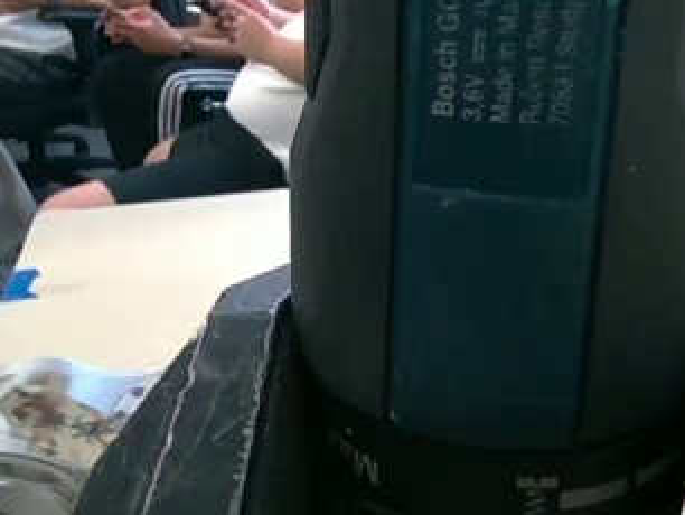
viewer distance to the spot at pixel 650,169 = 0.06 metres
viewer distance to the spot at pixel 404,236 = 0.07 metres
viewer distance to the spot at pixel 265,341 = 0.08 metres
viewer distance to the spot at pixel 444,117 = 0.06 metres
